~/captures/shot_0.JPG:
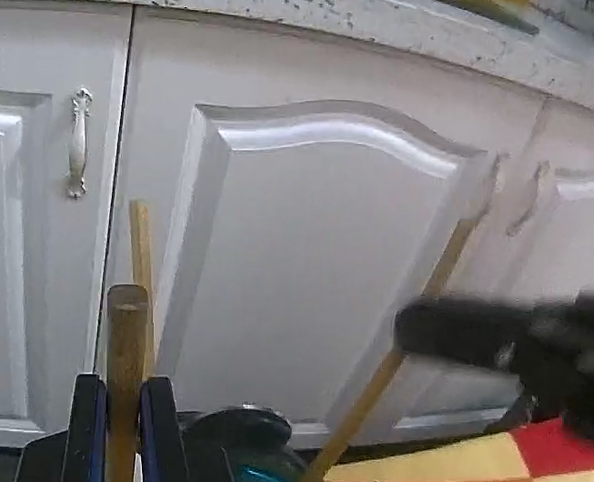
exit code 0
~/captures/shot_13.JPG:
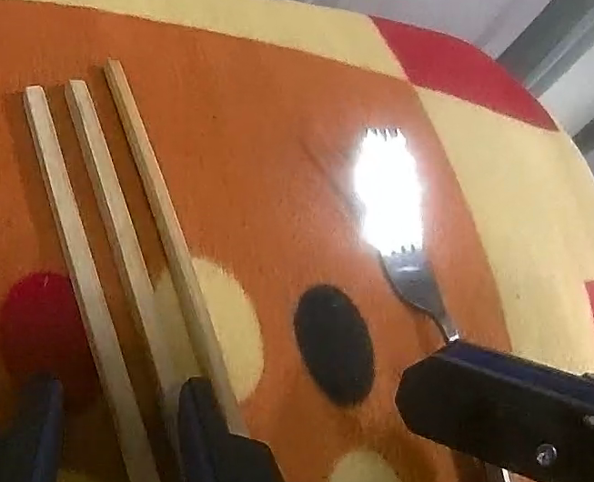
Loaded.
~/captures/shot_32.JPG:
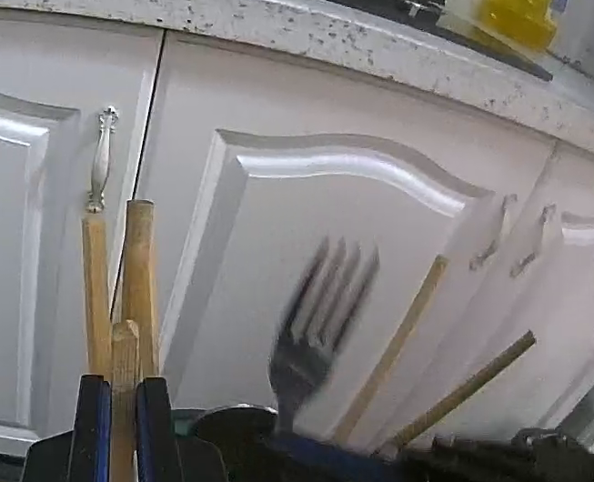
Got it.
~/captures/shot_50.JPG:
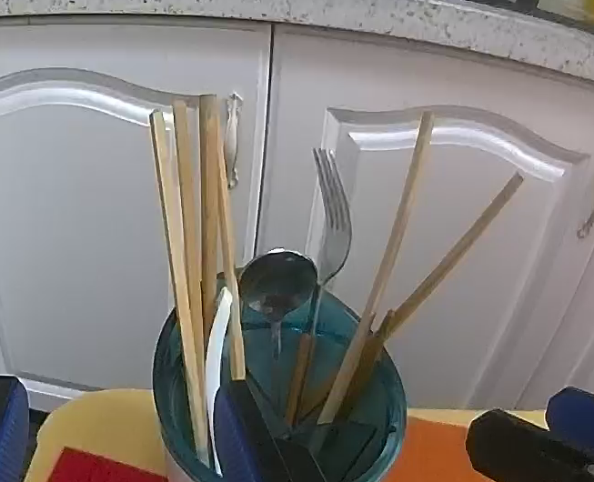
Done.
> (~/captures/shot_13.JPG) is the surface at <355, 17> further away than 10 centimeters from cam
Yes
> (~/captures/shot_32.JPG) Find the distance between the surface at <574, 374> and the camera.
Approximately 91.5 centimeters.
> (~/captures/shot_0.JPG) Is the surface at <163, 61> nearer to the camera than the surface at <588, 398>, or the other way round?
The surface at <588, 398>, it seems.
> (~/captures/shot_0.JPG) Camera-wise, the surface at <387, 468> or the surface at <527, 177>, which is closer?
The closer one is the surface at <387, 468>.
